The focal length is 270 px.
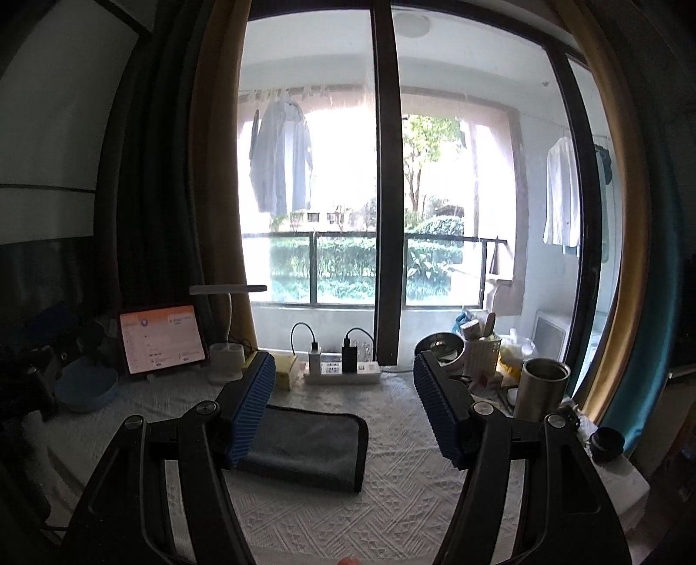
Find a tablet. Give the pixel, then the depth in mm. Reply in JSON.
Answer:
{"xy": [161, 343], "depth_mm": 581}

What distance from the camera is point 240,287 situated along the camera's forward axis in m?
0.49

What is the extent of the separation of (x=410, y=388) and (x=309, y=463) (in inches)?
12.99

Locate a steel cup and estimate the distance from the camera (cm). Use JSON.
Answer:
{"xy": [539, 387], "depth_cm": 31.0}

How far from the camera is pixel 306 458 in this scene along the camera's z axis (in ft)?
1.17

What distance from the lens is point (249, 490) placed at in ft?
0.93

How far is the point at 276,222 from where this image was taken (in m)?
0.79

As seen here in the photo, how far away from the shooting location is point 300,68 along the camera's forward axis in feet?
2.24

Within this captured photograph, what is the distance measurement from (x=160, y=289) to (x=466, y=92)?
1.21m

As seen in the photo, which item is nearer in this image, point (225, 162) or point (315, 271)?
point (225, 162)

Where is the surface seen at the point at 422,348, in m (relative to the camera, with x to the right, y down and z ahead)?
(0.185, 0.153, 0.614)

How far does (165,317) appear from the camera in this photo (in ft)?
2.01

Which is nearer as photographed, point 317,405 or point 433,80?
point 317,405

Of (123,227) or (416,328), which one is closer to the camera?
(123,227)

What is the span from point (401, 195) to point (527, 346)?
533mm

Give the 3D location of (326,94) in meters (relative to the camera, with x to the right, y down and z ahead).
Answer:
(-0.060, -0.617, 0.711)

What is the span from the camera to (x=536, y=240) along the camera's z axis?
92.5cm

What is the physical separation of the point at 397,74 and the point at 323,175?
1.412 ft

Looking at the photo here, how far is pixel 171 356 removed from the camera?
23.18 inches

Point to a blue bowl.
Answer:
[87,388]
